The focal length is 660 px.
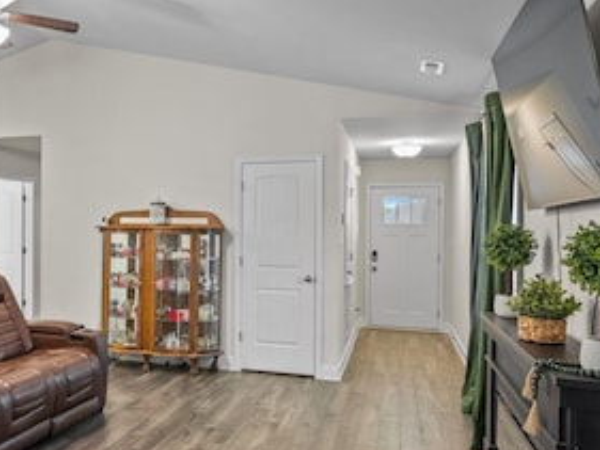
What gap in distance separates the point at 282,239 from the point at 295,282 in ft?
1.34

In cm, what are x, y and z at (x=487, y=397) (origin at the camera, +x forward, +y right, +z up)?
(380, 96, -93)

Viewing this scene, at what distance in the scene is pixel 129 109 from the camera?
637 cm

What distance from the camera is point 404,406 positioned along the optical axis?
17.3ft

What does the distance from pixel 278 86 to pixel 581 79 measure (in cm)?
398

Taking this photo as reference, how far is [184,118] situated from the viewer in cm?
629

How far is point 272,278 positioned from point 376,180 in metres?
3.66

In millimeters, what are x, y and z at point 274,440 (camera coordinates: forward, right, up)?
(4219, -185, -1371)

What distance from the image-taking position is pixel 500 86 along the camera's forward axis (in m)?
3.54

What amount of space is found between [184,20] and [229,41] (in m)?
0.55

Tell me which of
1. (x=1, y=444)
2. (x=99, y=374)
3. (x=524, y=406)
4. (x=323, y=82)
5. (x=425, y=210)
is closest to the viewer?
(x=524, y=406)

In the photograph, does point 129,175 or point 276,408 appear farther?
point 129,175

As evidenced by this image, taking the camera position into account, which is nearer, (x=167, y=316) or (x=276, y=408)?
(x=276, y=408)

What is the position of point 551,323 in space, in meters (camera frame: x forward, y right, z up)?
(2.74, 0.91, -0.37)

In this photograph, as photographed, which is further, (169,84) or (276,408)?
(169,84)

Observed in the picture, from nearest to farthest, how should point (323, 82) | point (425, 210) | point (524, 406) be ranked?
point (524, 406) < point (323, 82) < point (425, 210)

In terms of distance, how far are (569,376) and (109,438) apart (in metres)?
2.86

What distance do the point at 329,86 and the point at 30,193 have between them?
16.0 ft

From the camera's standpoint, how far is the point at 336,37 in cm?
434

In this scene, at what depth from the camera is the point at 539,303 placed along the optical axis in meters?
2.78

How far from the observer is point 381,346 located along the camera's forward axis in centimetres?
785

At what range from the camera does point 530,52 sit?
286 centimetres

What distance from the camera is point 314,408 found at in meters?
5.04
